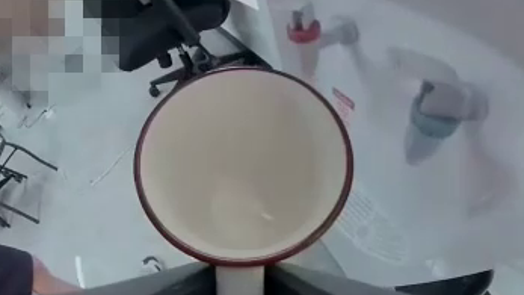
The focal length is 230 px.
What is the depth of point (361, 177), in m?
0.268
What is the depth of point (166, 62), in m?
1.066
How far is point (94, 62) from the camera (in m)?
1.986
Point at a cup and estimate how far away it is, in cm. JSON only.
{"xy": [242, 164], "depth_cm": 10.0}
